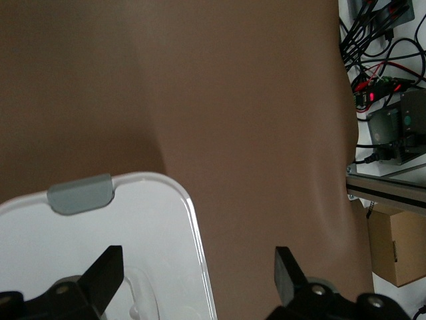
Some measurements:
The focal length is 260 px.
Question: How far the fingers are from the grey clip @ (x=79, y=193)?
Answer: The gap from the gripper tips to the grey clip @ (x=79, y=193) is around 17.7 cm.

